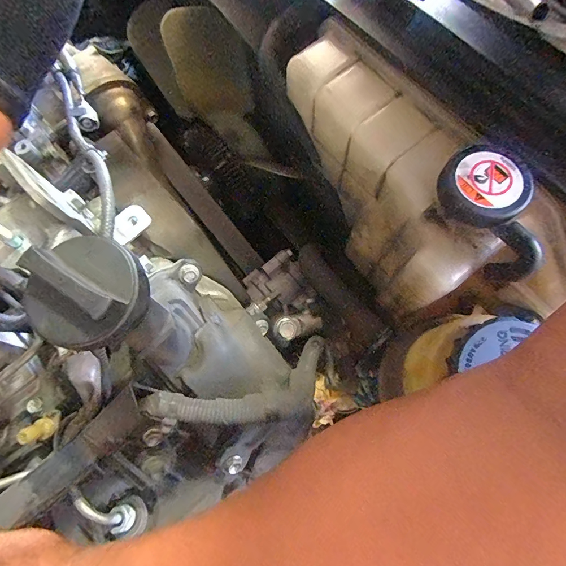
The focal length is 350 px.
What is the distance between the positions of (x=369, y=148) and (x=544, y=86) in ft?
0.515

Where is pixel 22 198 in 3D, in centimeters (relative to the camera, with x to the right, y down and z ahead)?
(-15.6, -5.1, 21.2)

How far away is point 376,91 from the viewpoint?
0.837ft

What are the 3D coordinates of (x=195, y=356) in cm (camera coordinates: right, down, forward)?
(-6.0, 5.1, 24.5)

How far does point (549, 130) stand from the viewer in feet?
0.872

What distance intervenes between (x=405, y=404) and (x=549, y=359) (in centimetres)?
6.2

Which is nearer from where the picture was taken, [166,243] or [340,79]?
[340,79]

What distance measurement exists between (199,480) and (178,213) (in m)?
0.219

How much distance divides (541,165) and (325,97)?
164 millimetres

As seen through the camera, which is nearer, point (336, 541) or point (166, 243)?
point (336, 541)

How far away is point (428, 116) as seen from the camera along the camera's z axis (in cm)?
25.1

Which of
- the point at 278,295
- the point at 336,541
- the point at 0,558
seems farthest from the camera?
the point at 278,295

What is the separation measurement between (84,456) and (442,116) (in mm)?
339

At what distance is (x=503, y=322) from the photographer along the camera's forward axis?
190 millimetres

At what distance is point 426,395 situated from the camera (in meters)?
0.166

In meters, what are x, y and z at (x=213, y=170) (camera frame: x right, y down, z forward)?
(-0.105, -0.170, 0.534)

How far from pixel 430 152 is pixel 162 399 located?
0.239 m

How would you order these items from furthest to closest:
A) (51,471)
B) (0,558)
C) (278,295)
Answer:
1. (278,295)
2. (51,471)
3. (0,558)

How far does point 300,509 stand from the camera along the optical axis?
160 millimetres

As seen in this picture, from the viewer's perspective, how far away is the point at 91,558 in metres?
0.192

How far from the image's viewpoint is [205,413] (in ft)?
0.734

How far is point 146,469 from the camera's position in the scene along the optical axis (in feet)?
0.827

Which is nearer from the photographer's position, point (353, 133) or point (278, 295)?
point (353, 133)
